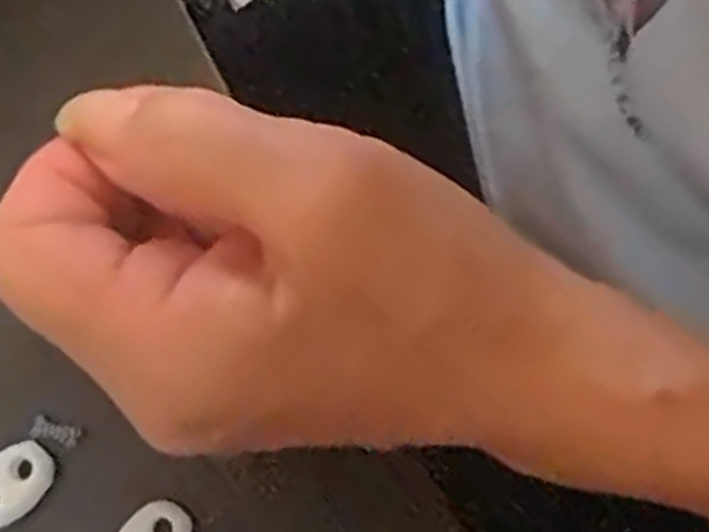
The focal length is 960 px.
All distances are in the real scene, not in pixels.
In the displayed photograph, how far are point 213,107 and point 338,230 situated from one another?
0.03 metres

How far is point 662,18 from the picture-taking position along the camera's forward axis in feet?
0.84

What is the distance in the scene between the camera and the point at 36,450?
0.24 meters

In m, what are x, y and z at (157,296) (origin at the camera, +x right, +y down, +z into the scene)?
(-0.035, 0.005, 0.171)

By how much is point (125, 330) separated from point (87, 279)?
0.042 ft

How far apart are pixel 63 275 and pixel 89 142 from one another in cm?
2.8

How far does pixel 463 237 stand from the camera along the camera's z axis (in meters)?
0.17

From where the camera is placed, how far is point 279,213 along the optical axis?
16.6 cm

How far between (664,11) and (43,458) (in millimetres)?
197

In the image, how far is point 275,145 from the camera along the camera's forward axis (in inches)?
6.76

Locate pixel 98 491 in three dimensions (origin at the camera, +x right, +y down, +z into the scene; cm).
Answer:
(-6.2, 5.5, 23.4)

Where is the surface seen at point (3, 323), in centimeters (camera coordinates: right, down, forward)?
(-8.9, 1.5, 24.6)

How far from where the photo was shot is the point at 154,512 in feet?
0.76

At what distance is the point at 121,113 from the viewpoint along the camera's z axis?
0.18 m

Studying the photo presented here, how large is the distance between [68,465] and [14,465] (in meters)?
0.01

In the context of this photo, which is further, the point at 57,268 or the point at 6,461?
the point at 6,461

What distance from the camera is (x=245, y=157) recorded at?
0.17m

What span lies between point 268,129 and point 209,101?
0.01 meters

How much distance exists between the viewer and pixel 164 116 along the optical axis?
0.18 metres
